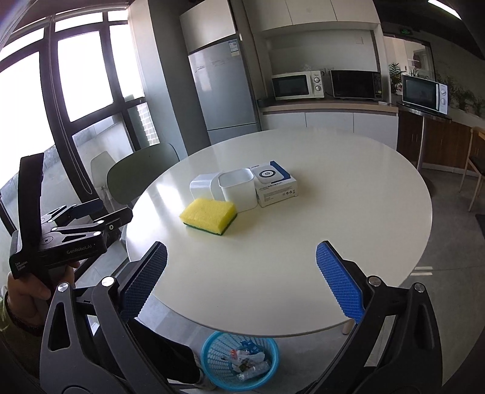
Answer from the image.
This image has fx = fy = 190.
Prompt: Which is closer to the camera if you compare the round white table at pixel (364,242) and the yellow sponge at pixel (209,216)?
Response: the round white table

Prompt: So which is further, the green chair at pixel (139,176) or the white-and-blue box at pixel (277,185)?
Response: the green chair

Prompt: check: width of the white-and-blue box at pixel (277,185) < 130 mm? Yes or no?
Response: yes

